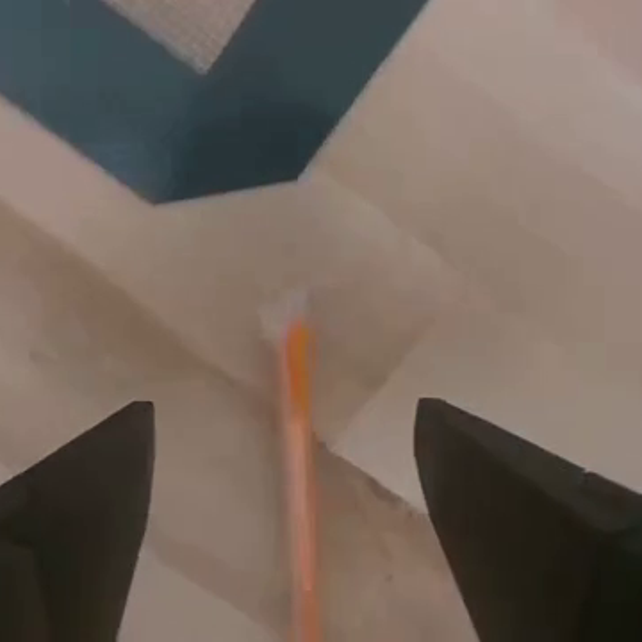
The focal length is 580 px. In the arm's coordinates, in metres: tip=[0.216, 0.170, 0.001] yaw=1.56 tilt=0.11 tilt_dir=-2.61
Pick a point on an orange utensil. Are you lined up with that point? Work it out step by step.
Orange utensil: at (296, 468)
Where the gripper would land: (289, 386)
Error right in the image ≈ 0.001 m
Error up in the image ≈ -0.021 m
Image right, in the arm's axes = (cos(yaw), sin(yaw)) = (cos(1.56), sin(1.56)) = (0.011, 1.000)
Image up, in the arm's axes = (-sin(yaw), cos(yaw)) = (-1.000, 0.011)
Move = error right * image right + error up * image up = 0.001 * (0.011, 1.000) + (-0.021) * (-1.000, 0.011) = (0.021, 0.001) m
New position = tip + move = (0.216, 0.170) + (0.021, 0.001) = (0.237, 0.171) m
Length of the move = sqrt(0.021^2 + 0.001^2) = 0.021 m
Lined up (within 0.02 m)? 0.021 >= 0.02, so no
